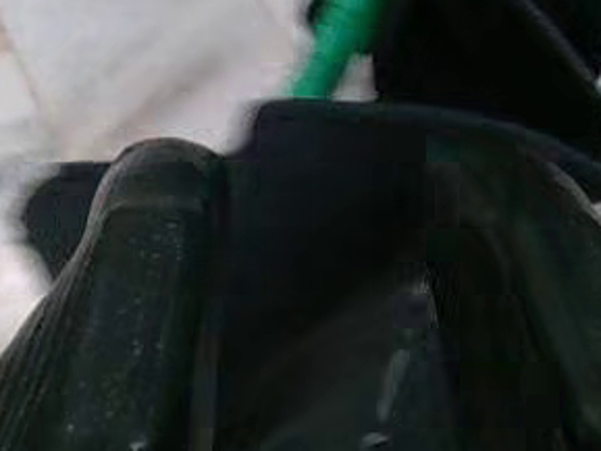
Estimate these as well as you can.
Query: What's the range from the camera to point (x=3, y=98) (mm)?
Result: approx. 1032 mm
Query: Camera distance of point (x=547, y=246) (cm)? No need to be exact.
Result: approx. 7 cm
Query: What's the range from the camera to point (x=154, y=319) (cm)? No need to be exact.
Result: approx. 6 cm
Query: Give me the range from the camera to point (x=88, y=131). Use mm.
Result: approx. 1017 mm
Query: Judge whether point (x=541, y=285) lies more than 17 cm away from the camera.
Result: no
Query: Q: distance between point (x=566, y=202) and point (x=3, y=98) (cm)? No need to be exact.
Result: approx. 105 cm
